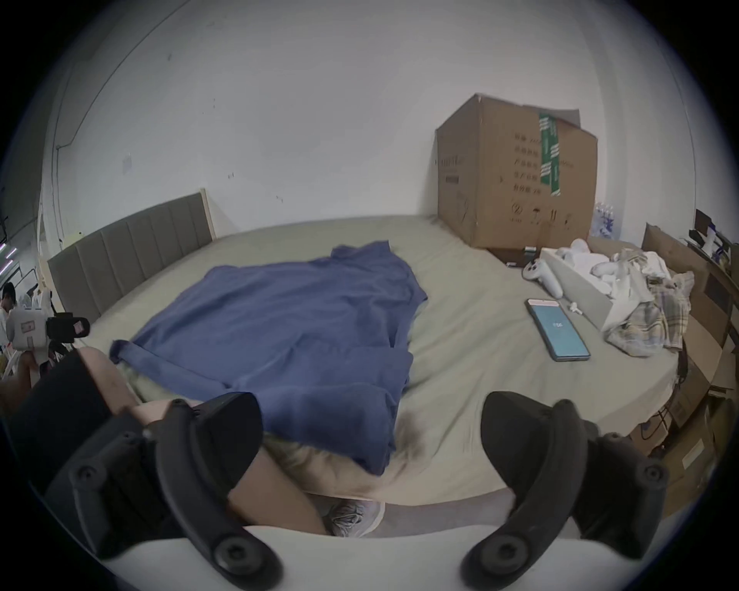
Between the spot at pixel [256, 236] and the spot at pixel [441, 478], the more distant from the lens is the spot at pixel [256, 236].
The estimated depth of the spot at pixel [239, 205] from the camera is 120.4 centimeters.
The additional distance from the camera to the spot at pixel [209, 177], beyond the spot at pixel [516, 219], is 51.9 centimeters.
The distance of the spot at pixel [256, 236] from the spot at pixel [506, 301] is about 113.4 centimeters.
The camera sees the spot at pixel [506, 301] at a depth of 37.0 centimeters.
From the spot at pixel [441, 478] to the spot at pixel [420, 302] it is 28.8 centimeters.
